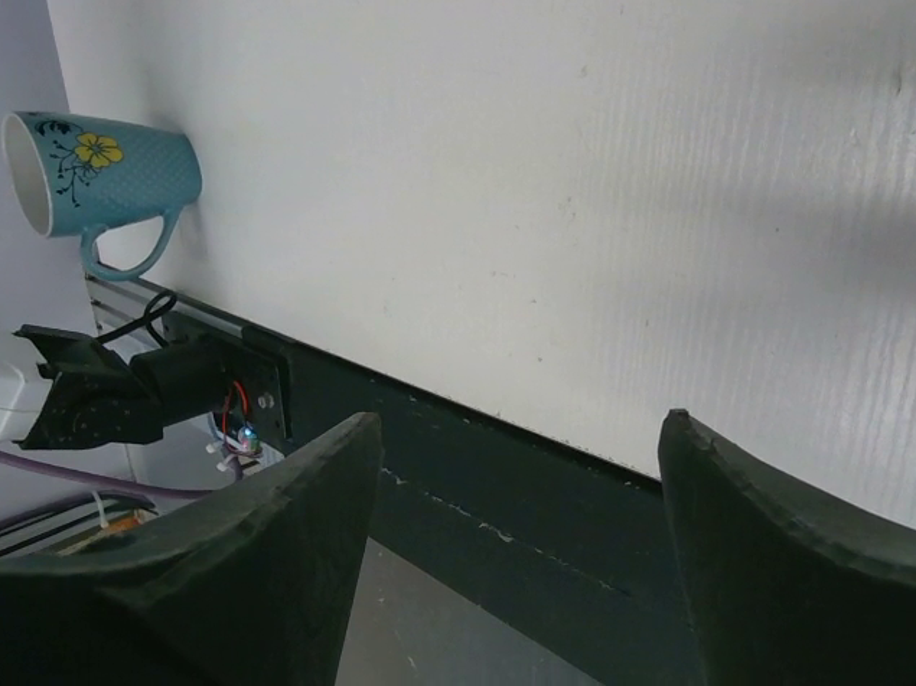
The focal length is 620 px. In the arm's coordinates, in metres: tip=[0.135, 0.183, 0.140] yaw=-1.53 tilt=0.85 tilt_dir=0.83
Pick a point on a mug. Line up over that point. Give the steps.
Mug: pixel (106, 173)
Where the gripper would land: (726, 310)
Offset right in the image ≈ -0.407 m
Offset up in the image ≈ 0.043 m
Image right, in the arm's axes = (cos(yaw), sin(yaw)) = (cos(-1.53), sin(-1.53)) = (0.041, -0.999)
Image up, in the arm's axes = (-sin(yaw), cos(yaw)) = (0.999, 0.041)
Move = offset right × image right + offset up × image up = -0.407 × (0.041, -0.999) + 0.043 × (0.999, 0.041) = (0.026, 0.408) m
New position = tip + move = (0.135, 0.183) + (0.026, 0.408) = (0.161, 0.591) m
Distance to move = √(0.026² + 0.408²) = 0.409 m
Lined up before moving (within 0.02 m)? 0.409 ≥ 0.02, so no
